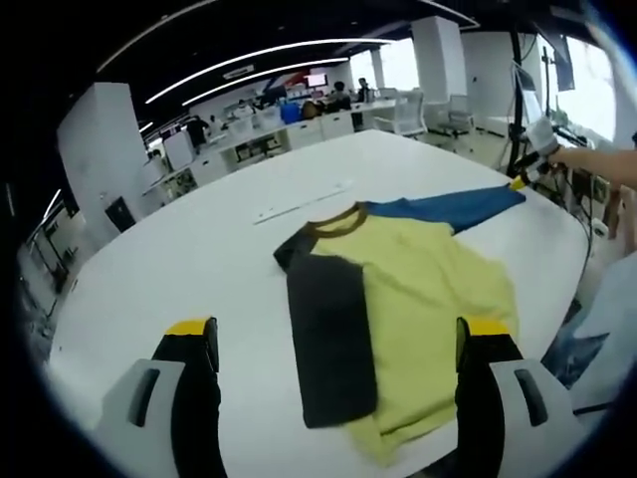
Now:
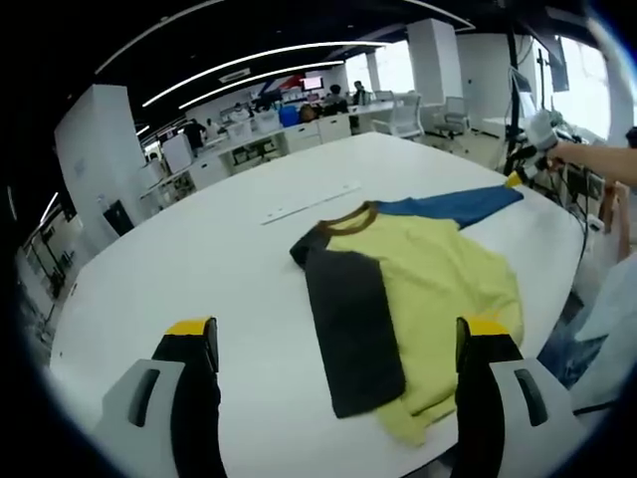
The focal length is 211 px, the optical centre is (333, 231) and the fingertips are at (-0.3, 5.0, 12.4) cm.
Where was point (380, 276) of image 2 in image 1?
[362, 283]
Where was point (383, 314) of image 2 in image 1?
[362, 324]
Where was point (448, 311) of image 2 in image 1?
[434, 321]
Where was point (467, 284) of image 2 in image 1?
[457, 293]
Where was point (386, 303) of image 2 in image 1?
[365, 312]
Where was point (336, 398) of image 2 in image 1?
[308, 408]
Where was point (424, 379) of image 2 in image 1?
[398, 397]
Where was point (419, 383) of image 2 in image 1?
[392, 401]
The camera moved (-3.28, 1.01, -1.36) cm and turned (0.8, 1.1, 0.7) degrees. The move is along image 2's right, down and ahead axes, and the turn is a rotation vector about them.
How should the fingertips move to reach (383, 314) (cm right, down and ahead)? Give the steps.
In image 1: (362, 324)
Lens distortion: too large to triangulate
Estimated depth ~ 25.3 cm
Right of the camera ~ 6.5 cm
Down from the camera ~ 10.8 cm
Offset = (right, down, depth) - fingertips = (6.5, 10.8, 25.3) - (-0.3, 5.0, 12.4) = (6.8, 5.8, 12.9) cm
Would the fingertips close on that exact spot? no
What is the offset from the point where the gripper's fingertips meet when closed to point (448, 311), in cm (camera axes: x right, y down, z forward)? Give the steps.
In image 1: (434, 321)
Lens distortion: too large to triangulate
Estimated depth ~ 24.5 cm
Right of the camera ~ 15.9 cm
Down from the camera ~ 11.1 cm
Offset = (right, down, depth) - fingertips = (15.9, 11.1, 24.5) - (-0.3, 5.0, 12.4) = (16.2, 6.1, 12.1) cm
Would the fingertips close on that exact spot? no
